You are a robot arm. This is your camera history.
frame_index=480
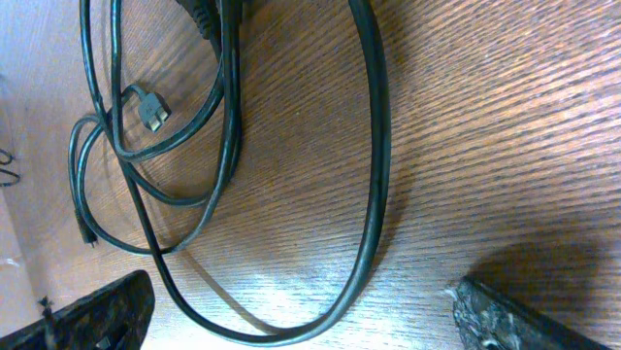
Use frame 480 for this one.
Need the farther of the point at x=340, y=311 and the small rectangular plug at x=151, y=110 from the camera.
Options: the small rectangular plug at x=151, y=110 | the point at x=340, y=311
the small rectangular plug at x=151, y=110
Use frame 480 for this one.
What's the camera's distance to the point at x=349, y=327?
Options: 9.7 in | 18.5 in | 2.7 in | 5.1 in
5.1 in
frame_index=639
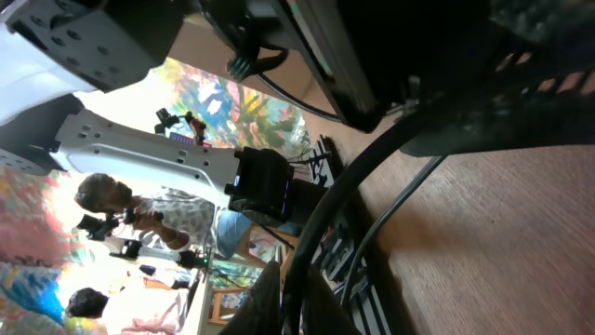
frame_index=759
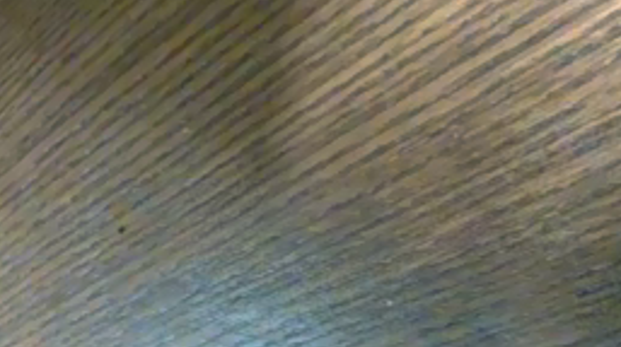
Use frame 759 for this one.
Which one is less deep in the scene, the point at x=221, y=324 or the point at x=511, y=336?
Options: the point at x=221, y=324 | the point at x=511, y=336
the point at x=511, y=336
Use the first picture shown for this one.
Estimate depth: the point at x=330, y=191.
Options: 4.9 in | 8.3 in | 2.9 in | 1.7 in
4.9 in
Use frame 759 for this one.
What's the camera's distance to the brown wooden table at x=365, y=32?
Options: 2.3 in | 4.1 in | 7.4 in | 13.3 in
4.1 in
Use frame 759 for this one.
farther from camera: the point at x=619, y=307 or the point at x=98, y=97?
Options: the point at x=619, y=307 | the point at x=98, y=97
the point at x=98, y=97
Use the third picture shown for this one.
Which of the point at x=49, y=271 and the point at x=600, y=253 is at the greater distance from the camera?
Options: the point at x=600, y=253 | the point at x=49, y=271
the point at x=49, y=271
